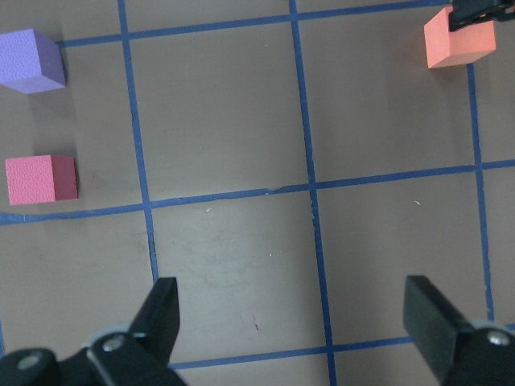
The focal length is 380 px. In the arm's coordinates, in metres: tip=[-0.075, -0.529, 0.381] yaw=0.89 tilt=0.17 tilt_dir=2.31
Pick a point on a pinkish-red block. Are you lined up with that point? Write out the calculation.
Pinkish-red block: at (40, 178)
Spot straight below the gripper: (271, 208)
Offset right in the picture ≈ -0.298 m
Offset up in the picture ≈ 0.046 m
Picture right, in the arm's axes = (cos(yaw), sin(yaw)) = (cos(0.89), sin(0.89)) = (0.629, 0.777)
Picture up, in the arm's axes = (-sin(yaw), cos(yaw)) = (-0.777, 0.629)
Move = offset right × picture right + offset up × picture up = -0.298 × (0.629, 0.777) + 0.046 × (-0.777, 0.629) = (-0.223, -0.203) m
Goal = tip + move = (-0.075, -0.529) + (-0.223, -0.203) = (-0.298, -0.732) m
Length of the move = √((-0.223)² + (-0.203)²) = 0.302 m
Lined up (within 0.02 m)? 0.302 ≥ 0.02, so no
